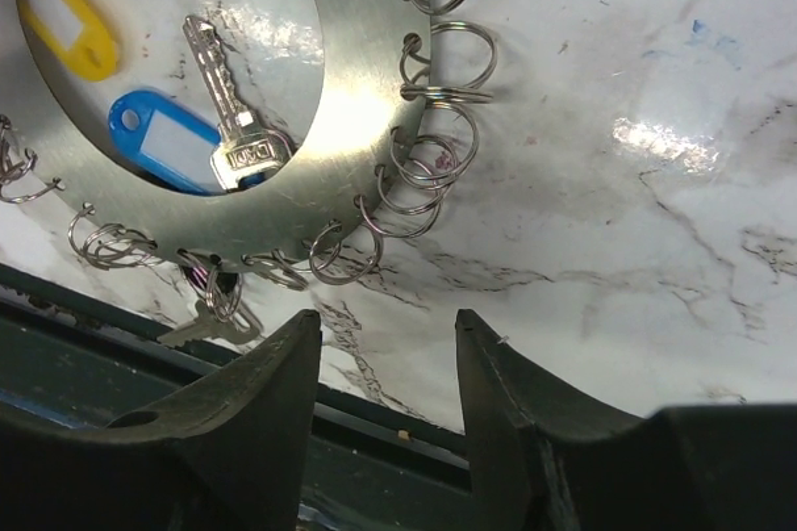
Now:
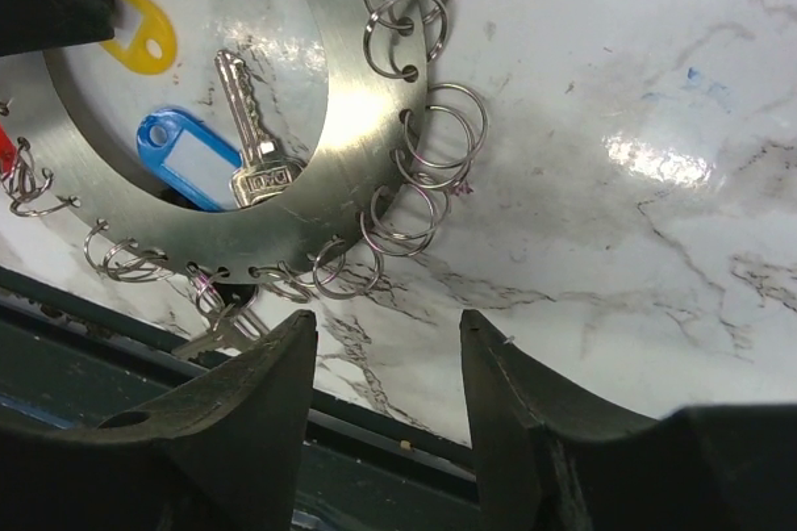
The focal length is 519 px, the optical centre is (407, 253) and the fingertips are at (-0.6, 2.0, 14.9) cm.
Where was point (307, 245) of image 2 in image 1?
[303, 231]
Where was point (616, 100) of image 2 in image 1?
[614, 60]
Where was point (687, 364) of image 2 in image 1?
[694, 347]
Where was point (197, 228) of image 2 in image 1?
[188, 213]
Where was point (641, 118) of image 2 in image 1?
[641, 79]
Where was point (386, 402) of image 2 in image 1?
[379, 391]
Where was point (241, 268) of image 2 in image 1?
[234, 256]
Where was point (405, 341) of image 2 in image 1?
[397, 326]
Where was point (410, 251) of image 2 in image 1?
[409, 234]
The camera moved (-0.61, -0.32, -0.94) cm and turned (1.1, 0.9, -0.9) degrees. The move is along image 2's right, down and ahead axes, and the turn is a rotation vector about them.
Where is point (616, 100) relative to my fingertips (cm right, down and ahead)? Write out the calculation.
Same point in image 1: (614, 60)
Lens distortion: small
Corrected for the turn = (614, 60) rotated by (-1.1, -0.9, 0.9) degrees = (606, 76)
Disparity in y = 76 − 100 = -24 px
Pixels from centre = 76 − 253 = -177 px
Depth = (focal length × move down − pixels from centre × move ahead) / disparity = (519 × (-0.32) − (-177) × (-0.94)) / (-24) = (-166.08 − 166.38) / (-24) = -332.46 / (-24) = 13.9 cm
Right of the camera = (x − centre x) × depth / focal length = (616 − 407) × 13.9 / 519 = 5.6 cm
Down from the camera = (y − centre y) × depth / focal length = (100 − 253) × 13.9 / 519 = -4.1 cm
From the fingertips = (right, down, depth) − fingertips = (5.6, -4.1, 13.9) − (-0.6, 2.0, 14.9) = (6.2, -6.1, -1.0) cm
Between the fingers? no
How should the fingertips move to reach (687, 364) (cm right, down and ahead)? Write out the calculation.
Same point in image 1: (694, 347)
Lens distortion: small
Corrected for the turn = (694, 347) rotated by (-1.1, -0.9, 0.9) degrees = (683, 361)
Disparity in x = 683 − 687 = -4 px, too small to triangulate
Depth by eye ≈ 16.6 cm
Right of the camera ≈ 9.1 cm
Down from the camera ≈ 3.6 cm
From the fingertips = (right, down, depth) − fingertips = (9.1, 3.6, 16.6) − (-0.6, 2.0, 14.9) = (9.7, 1.6, 1.7) cm
Between the fingers? no
